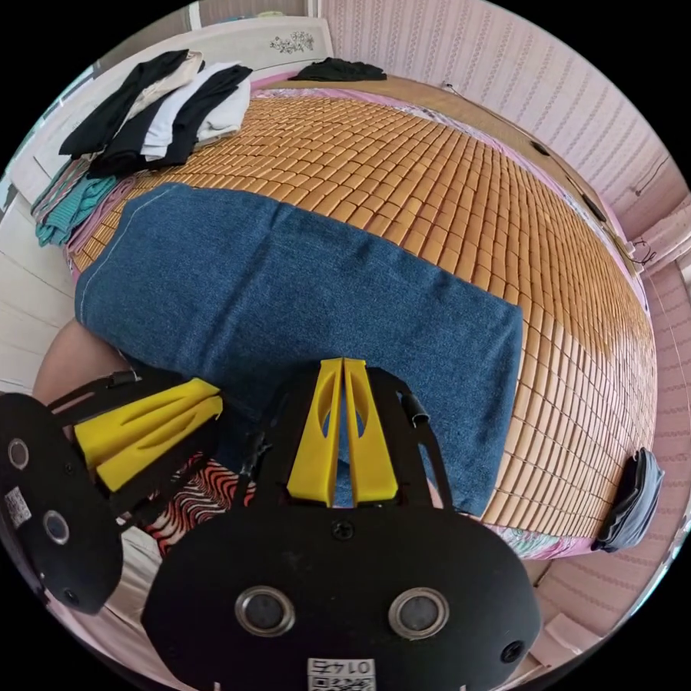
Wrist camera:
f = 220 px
Prompt: So how far away from us is the spot at pixel (x=263, y=197) in this picture? Report lengths in cm. Number only.
Response: 22.2

Prompt: How far away from the viewer does the spot at pixel (x=308, y=283) sit? Report lengths in cm. Number only.
Response: 20.3

Prompt: What's the distance from my viewpoint to the spot at pixel (x=267, y=208)? Report lengths in cm. Number only.
Response: 21.8

Prompt: What's the distance to the spot at pixel (x=270, y=271) from the camera position? Report lengths in cm. Number only.
Response: 20.2

Prompt: Please report the distance between the lens and the spot at pixel (x=278, y=300). Report lengths in cm. Number only.
Response: 19.6

Prompt: Of the spot at pixel (x=313, y=254) and the spot at pixel (x=203, y=480), which has the smaller depth?
Response: spot at pixel (x=313, y=254)

Prompt: how far is the spot at pixel (x=308, y=283) from the spot at pixel (x=203, y=480) in real life
Report lengths in cm. Number only.
Response: 34.4

